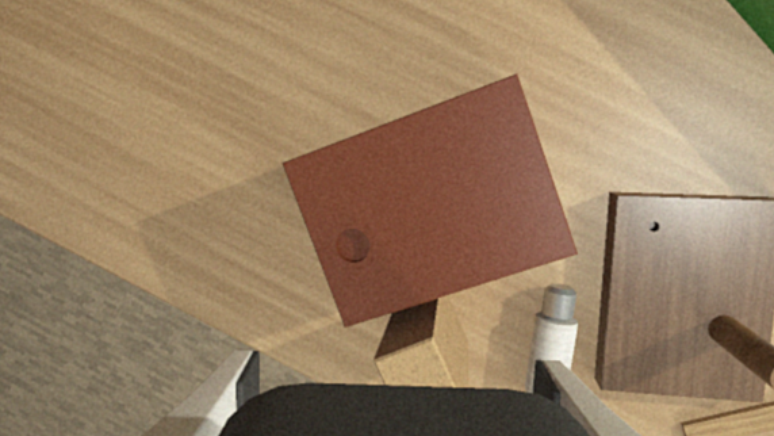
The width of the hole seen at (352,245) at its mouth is 0.012 meters.
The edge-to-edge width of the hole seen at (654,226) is 0.004 meters.
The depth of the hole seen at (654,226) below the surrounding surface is 0.007 meters.
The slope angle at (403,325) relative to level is 90 deg.
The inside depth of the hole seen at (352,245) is 0.004 meters.
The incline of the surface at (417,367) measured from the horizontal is 0 deg.
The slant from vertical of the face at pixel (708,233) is 90 deg.
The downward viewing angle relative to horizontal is 79 deg.
